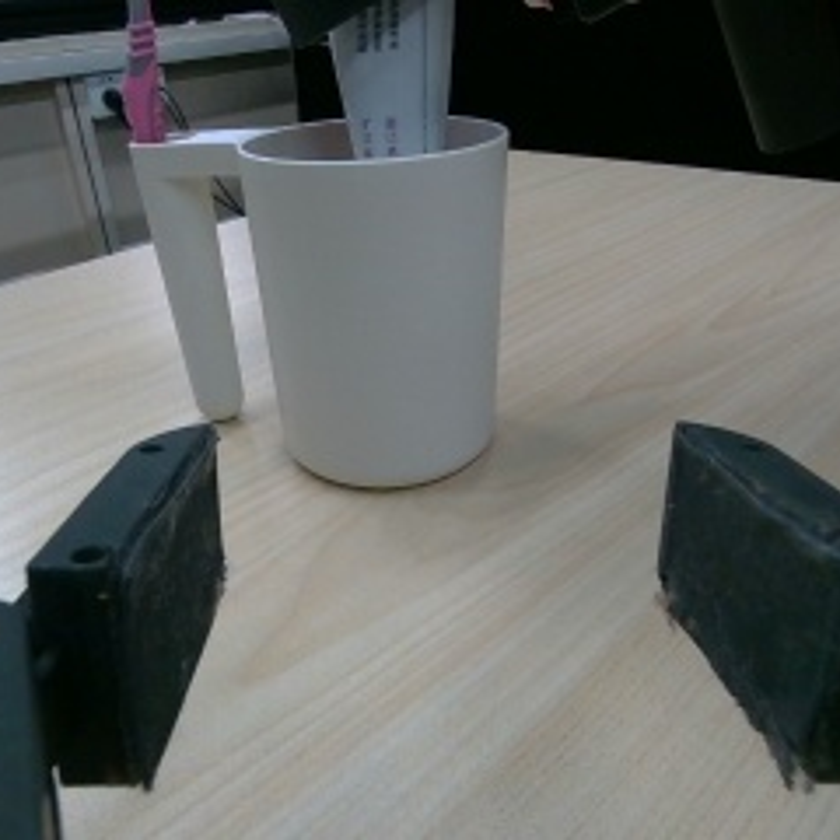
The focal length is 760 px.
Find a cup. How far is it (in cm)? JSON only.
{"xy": [379, 229], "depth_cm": 18.7}
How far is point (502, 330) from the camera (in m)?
0.330
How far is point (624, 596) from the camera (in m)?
0.187
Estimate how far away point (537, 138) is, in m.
1.382
